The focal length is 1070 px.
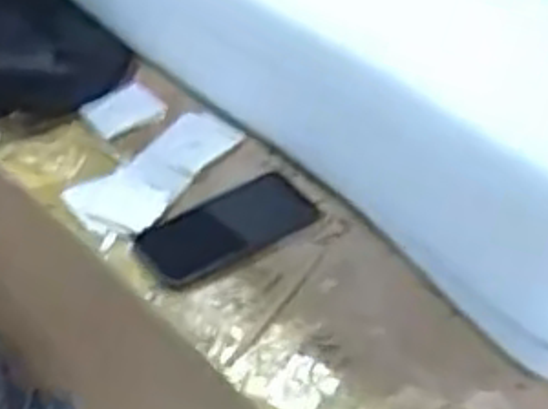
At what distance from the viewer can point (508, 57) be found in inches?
43.15

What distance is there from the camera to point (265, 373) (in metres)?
0.89

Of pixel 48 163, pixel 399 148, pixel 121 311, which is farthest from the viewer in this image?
pixel 48 163

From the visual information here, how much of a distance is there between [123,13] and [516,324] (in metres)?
0.57

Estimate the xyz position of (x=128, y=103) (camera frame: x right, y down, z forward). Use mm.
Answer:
(-152, -107, 1147)

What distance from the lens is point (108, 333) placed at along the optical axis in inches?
34.60

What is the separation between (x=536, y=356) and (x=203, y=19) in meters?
0.48

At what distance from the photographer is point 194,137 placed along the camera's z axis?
1.08 m

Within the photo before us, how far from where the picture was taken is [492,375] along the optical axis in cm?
87.8

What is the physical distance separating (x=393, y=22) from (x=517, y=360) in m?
0.49

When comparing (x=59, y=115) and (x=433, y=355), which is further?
(x=59, y=115)

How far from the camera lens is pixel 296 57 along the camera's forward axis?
3.299ft

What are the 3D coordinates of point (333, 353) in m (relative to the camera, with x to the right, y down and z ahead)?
(0.050, 0.125, 0.910)

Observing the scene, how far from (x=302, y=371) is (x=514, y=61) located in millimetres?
416

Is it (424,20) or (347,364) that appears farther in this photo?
(424,20)

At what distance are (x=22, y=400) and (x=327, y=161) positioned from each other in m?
0.36

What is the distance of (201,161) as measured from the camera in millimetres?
1054

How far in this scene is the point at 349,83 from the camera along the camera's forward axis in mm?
973

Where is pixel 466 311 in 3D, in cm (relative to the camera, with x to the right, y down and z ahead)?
(16.2, 9.0, 90.1)

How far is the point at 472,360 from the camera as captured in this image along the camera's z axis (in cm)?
88.9

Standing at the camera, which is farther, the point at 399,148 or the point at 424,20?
the point at 424,20

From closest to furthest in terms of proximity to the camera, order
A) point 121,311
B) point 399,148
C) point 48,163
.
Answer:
point 121,311
point 399,148
point 48,163

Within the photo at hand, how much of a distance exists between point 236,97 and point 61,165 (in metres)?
0.18
